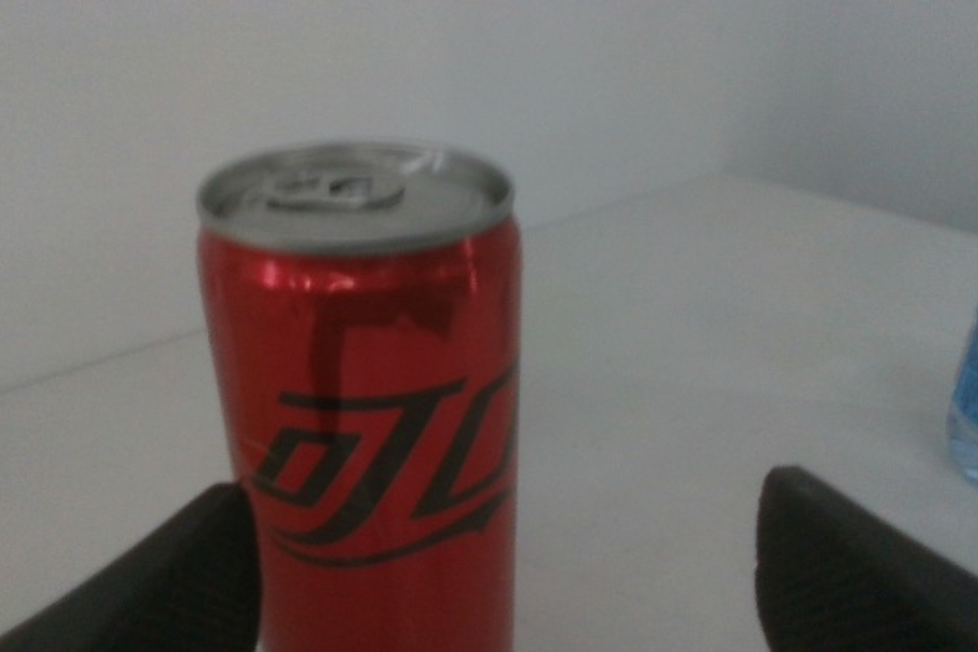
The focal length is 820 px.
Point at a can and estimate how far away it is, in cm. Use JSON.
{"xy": [359, 250], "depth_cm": 15.4}
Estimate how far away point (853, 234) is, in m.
0.524
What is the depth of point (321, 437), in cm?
16.2
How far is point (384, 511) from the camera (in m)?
0.172
